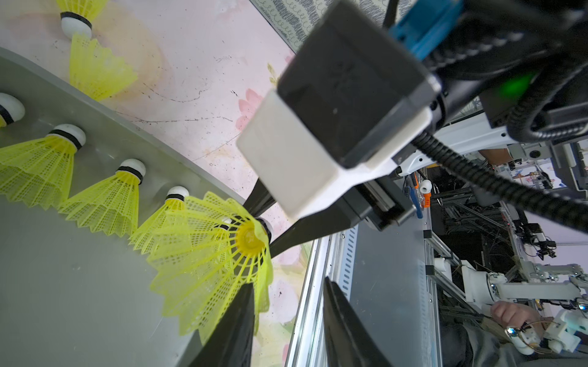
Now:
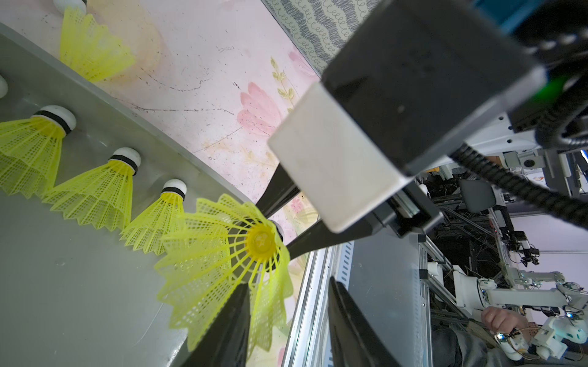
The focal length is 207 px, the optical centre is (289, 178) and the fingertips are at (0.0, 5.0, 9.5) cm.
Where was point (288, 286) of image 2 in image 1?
[271, 278]
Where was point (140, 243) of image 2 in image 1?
[148, 247]
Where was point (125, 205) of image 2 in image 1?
[132, 212]
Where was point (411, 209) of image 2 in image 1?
[387, 202]
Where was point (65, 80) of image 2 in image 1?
[73, 100]
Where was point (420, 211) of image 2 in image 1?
[395, 204]
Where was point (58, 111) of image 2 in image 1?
[70, 129]
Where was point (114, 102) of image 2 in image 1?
[118, 117]
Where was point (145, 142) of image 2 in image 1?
[149, 153]
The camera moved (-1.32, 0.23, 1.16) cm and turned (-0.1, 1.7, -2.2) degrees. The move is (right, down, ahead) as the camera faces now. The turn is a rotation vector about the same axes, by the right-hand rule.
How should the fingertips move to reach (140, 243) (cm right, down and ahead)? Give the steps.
Match in image 1: (148, 247)
Lens distortion: small
Without the rotation = (148, 247) rotated by (0.1, -1.7, 2.2) degrees = (136, 242)
Disparity in x = 136 - 140 = -4 px, too small to triangulate
Depth ~ 22.7 cm
Right of the camera ~ -16.4 cm
Down from the camera ~ 6.7 cm
From the fingertips = (right, down, depth) - fingertips = (-16.4, 6.7, 22.7) - (0.0, 5.0, 9.5) = (-16.4, 1.7, 13.2) cm
Between the fingers? no
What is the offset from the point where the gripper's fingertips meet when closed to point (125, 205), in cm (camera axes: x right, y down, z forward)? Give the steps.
Match in image 1: (132, 212)
Lens distortion: small
Without the rotation = (132, 212) rotated by (0.1, -1.7, 2.2) degrees = (121, 206)
Disparity in x = 121 - 125 = -4 px, too small to triangulate
Depth ~ 19.4 cm
Right of the camera ~ -15.4 cm
Down from the camera ~ 2.3 cm
From the fingertips = (right, down, depth) - fingertips = (-15.4, 2.3, 19.4) - (0.0, 5.0, 9.5) = (-15.4, -2.7, 9.9) cm
Between the fingers? no
